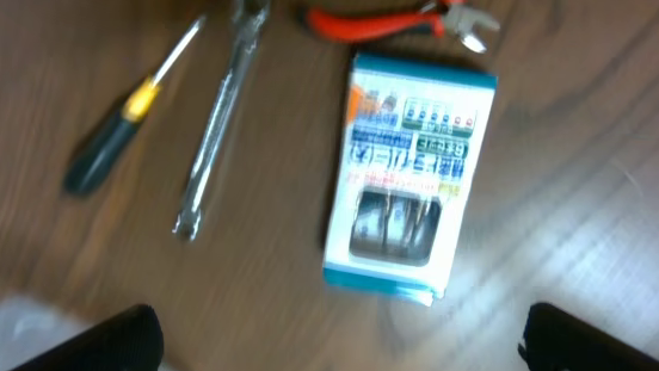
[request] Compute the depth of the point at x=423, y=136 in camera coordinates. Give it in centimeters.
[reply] 21.1cm
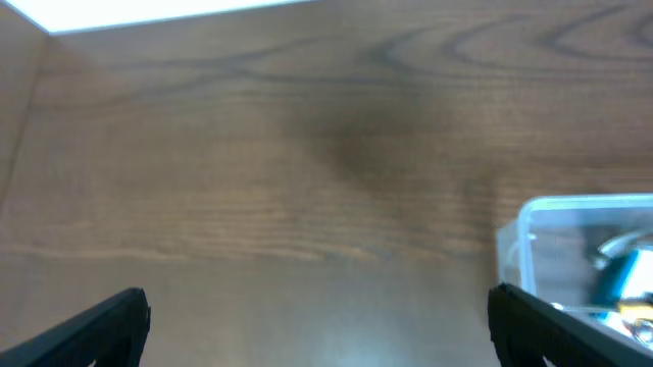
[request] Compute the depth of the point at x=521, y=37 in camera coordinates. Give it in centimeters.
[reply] 39.7cm
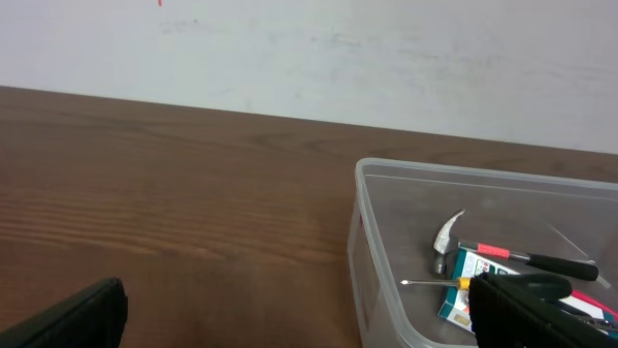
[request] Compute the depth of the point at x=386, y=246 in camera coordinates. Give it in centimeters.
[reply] 36.3cm
